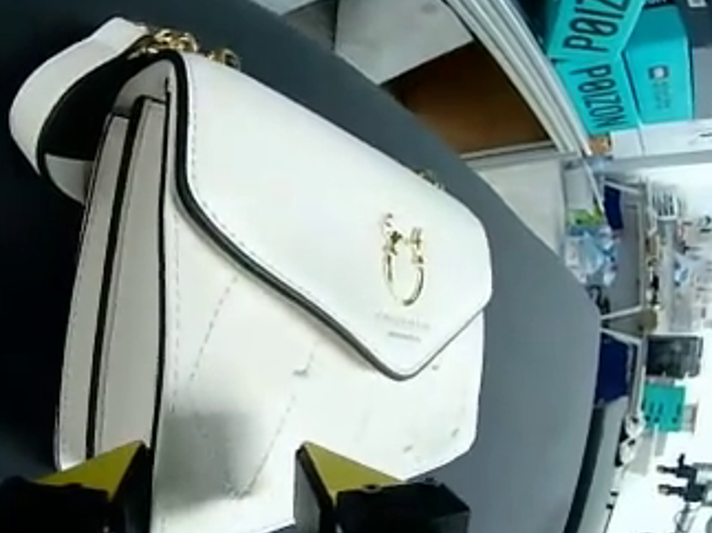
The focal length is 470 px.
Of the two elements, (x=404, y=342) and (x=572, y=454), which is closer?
(x=404, y=342)

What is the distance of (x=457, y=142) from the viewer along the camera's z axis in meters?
1.359

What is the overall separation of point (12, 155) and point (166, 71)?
65 millimetres

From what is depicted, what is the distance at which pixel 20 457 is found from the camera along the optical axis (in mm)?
113

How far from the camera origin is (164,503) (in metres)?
0.095

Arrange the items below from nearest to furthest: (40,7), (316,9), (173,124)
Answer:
(173,124)
(40,7)
(316,9)

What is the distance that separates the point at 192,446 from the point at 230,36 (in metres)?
0.180

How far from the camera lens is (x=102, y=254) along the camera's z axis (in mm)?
110

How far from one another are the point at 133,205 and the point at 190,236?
19 mm

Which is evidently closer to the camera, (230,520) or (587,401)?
(230,520)

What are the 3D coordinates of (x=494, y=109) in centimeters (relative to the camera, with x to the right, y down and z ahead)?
(42.0, -44.1, 125.5)

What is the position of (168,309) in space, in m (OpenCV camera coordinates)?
(-0.041, 0.010, 0.097)

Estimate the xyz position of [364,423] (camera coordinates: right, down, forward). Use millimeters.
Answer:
(5, 52, 151)

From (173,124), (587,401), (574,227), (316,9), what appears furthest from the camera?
(574,227)

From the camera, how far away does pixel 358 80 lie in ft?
0.881

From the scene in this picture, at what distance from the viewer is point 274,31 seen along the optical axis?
217mm

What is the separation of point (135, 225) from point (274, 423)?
2.51 inches

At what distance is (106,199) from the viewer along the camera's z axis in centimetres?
11.1

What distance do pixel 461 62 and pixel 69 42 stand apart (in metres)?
1.354

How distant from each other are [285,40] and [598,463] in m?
1.473

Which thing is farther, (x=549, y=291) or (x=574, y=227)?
(x=574, y=227)

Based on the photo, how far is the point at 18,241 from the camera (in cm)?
11.9

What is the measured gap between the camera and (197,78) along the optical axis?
0.105 m
